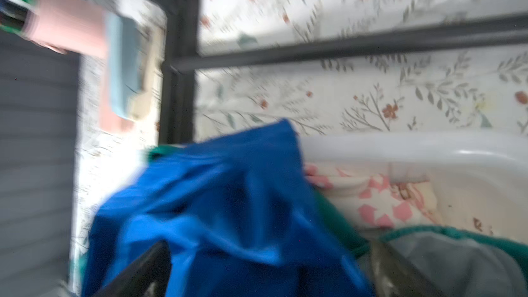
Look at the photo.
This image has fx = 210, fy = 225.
> Please tell me the depth of the white bin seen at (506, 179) as seen from the camera. Roughly is fine.
Roughly 6 inches
> Should the end effector go left or right so it's aligned with the white bin?
Right
